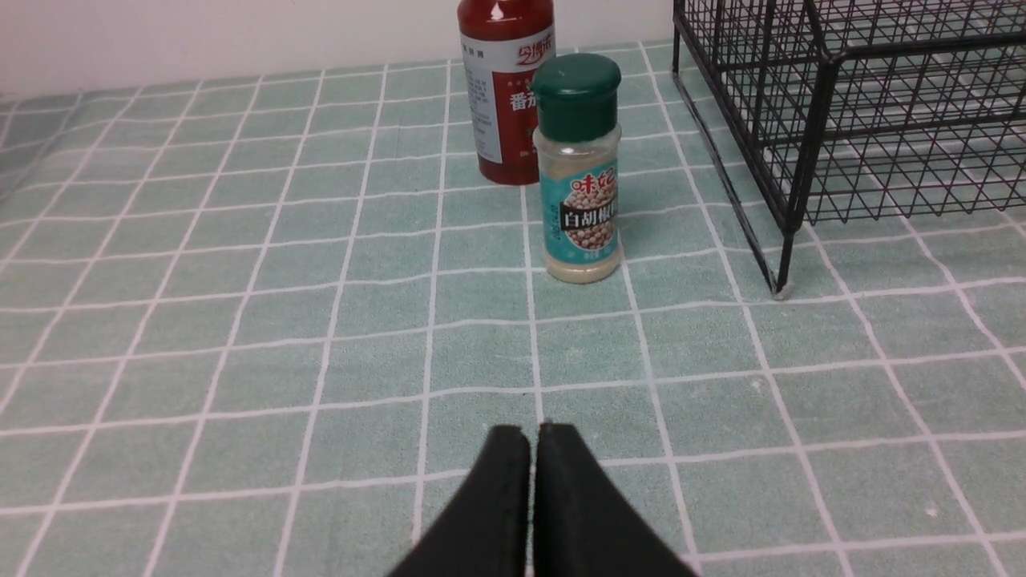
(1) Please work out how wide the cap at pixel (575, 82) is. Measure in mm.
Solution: 33 mm
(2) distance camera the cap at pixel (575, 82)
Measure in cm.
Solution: 29.4 cm
